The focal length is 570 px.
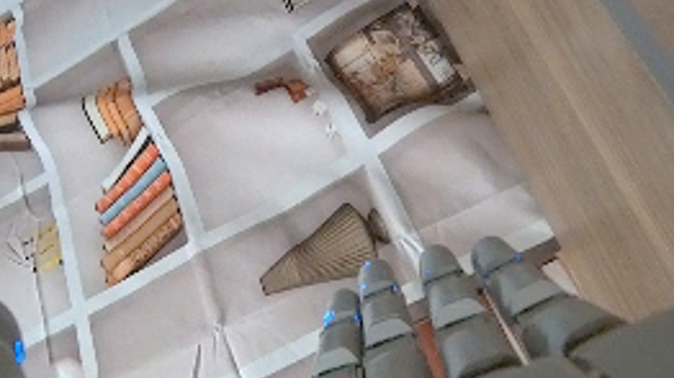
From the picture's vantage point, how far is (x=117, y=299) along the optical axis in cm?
61.6

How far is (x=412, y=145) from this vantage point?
0.59 metres

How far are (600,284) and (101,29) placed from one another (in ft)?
2.32

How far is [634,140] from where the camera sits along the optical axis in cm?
32.0

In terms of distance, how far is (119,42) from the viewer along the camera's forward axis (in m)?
0.80

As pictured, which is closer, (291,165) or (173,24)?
(291,165)

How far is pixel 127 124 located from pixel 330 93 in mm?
259

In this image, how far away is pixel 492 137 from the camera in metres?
0.58

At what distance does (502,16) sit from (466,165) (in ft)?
0.50

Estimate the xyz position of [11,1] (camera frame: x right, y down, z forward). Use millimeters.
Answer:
(-509, -264, 923)

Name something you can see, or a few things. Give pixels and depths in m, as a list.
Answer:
- bookshelf backdrop (178,176): 0.669 m

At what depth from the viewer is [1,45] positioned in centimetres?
88.0

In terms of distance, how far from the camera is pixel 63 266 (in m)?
0.66

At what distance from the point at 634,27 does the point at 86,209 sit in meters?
0.61

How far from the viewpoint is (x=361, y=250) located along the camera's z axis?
0.56 metres

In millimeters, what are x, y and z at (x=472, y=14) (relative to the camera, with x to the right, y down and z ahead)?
(117, -136, 523)

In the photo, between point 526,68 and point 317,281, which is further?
point 317,281

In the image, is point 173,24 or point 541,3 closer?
point 541,3
